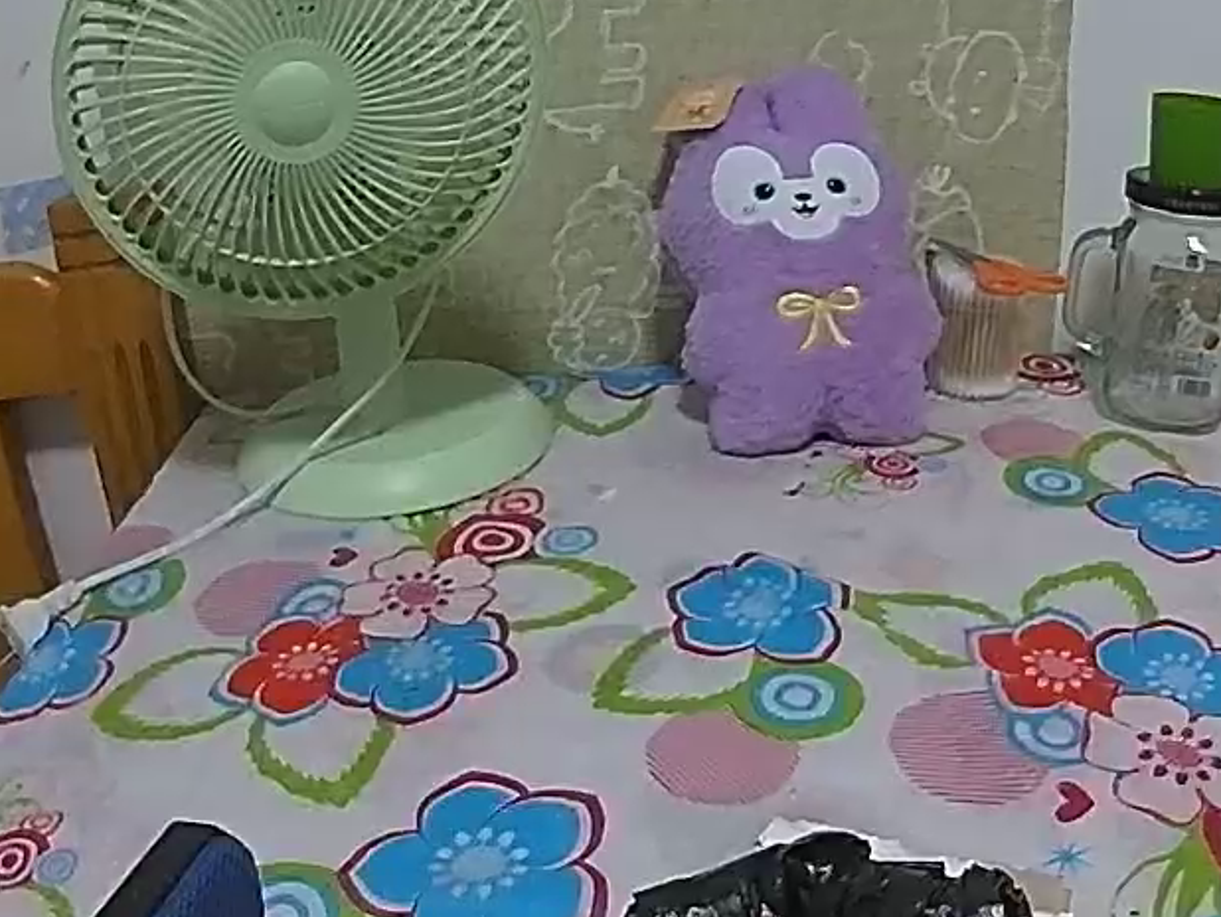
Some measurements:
The horizontal direction the green fan must move in the image to reach the purple plush toy is right.
Looking at the image, the green fan is positioned relative to the purple plush toy in this vertical direction: up.
